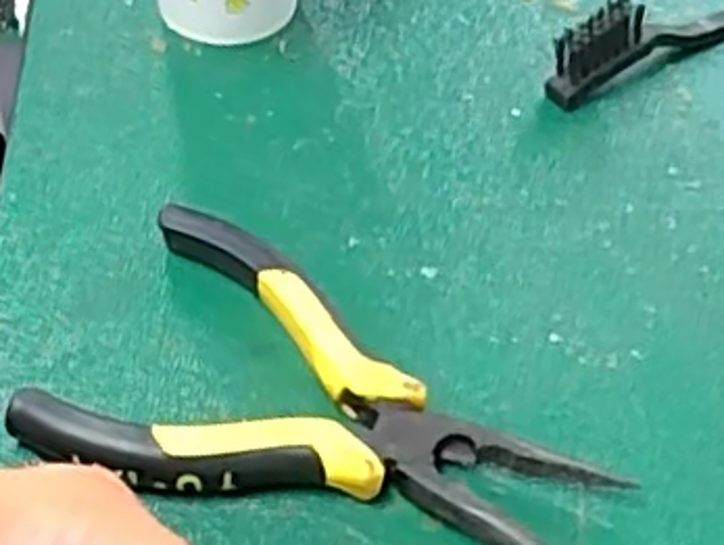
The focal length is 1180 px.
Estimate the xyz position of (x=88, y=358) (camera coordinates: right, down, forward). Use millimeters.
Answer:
(-80, 25, 340)

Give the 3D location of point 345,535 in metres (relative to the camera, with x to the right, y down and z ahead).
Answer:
(-0.005, 0.066, 0.305)

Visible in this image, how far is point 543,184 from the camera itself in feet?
1.291

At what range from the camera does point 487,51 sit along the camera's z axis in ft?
1.424

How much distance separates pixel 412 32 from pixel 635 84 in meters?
0.082

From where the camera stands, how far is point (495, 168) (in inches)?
15.63

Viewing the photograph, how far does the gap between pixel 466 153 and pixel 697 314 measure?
0.090 metres

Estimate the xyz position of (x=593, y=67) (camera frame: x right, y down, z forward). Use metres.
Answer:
(0.078, -0.070, 0.410)

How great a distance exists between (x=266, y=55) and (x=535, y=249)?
4.95 inches

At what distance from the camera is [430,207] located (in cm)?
38.4

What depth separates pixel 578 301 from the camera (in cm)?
36.1

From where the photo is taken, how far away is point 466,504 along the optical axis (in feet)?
0.987

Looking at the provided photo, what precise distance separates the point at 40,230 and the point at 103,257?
0.91 inches

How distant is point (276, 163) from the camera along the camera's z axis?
0.395 m

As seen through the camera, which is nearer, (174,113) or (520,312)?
(520,312)

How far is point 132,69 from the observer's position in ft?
1.368

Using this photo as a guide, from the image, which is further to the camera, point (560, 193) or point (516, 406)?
point (560, 193)

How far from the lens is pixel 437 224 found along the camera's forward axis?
379 millimetres

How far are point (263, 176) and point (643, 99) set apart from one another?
5.37 inches

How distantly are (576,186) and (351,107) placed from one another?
0.266 feet
